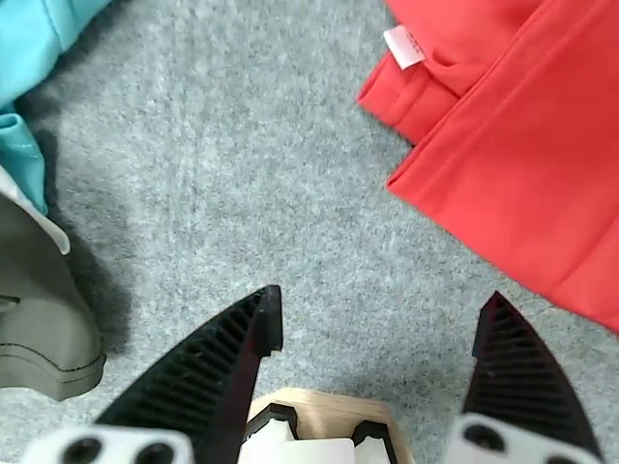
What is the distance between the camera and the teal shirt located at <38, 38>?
15.1 centimeters
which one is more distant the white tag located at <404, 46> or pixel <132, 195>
Pixel <132, 195>
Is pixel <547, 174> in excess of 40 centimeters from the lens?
No
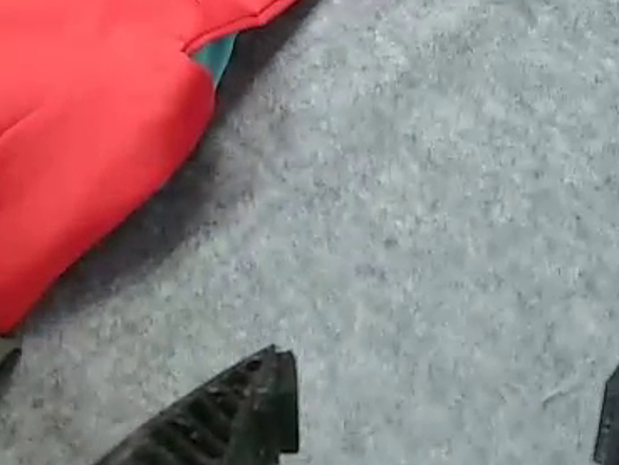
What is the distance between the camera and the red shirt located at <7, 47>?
24.0 centimeters
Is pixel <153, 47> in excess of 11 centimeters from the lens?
Yes
